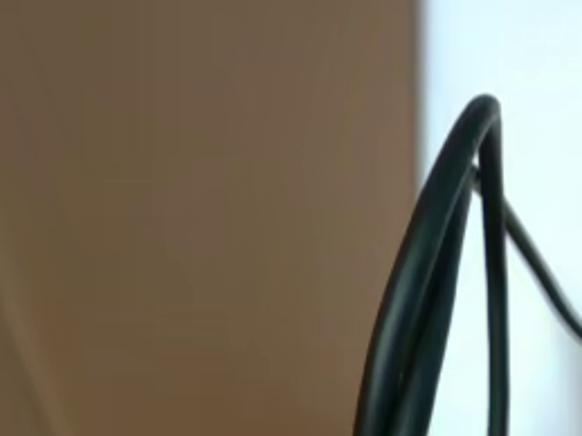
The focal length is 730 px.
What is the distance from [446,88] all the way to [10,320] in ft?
0.770

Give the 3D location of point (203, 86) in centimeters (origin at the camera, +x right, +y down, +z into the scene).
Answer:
(-3.5, -5.3, 31.0)

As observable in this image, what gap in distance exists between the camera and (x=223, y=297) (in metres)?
0.353

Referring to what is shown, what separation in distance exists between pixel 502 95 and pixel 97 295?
0.685ft

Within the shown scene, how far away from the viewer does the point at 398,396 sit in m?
0.091

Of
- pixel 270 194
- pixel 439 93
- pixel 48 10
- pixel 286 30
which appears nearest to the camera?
pixel 48 10

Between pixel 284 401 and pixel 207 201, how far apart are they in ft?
0.440

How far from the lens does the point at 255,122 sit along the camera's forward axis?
0.332 m

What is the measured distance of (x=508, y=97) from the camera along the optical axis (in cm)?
35.0

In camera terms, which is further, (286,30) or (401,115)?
(401,115)

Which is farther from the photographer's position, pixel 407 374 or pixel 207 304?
pixel 207 304

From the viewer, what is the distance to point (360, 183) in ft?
1.266

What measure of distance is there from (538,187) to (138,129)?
0.623 feet

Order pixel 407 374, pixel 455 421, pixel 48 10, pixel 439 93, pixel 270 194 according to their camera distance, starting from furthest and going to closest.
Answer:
pixel 455 421 → pixel 439 93 → pixel 270 194 → pixel 48 10 → pixel 407 374

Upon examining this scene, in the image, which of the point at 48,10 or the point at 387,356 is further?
the point at 48,10

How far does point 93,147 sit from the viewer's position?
28.9cm

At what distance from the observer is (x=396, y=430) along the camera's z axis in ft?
0.291

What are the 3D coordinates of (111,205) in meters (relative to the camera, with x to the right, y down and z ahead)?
(-0.070, -0.004, 0.302)

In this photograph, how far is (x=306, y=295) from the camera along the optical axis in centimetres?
38.7

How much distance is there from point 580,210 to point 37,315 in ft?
0.801

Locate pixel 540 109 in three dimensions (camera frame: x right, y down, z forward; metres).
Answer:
(0.118, -0.052, 0.338)

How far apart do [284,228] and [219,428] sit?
110 mm

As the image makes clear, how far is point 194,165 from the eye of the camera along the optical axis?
1.049ft
